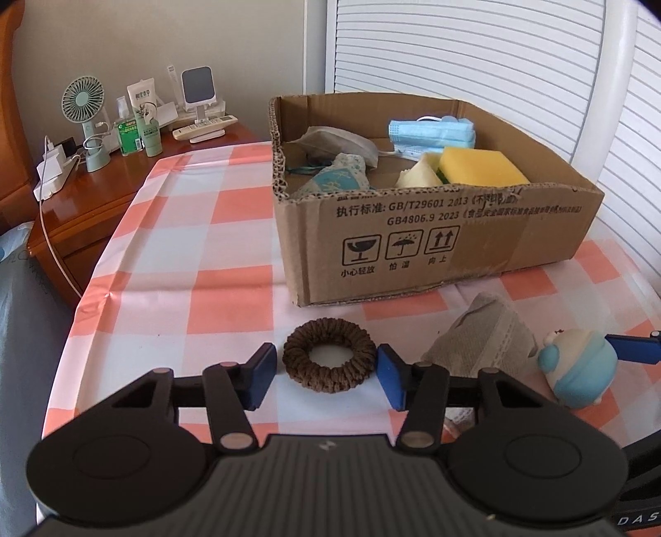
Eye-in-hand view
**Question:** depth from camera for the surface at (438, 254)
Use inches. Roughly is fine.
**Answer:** 7 inches

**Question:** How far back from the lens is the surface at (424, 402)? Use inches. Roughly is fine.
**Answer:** 3 inches

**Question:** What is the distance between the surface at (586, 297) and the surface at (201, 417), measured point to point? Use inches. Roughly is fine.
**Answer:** 12 inches

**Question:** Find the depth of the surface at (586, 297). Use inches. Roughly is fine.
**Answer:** 8 inches

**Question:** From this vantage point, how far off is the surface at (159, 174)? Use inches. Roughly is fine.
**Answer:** 13 inches

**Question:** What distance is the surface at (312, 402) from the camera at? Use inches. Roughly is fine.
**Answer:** 6 inches

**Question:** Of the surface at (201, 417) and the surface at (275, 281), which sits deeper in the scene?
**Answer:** the surface at (275, 281)

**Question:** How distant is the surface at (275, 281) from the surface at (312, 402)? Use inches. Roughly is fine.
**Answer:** 3 inches

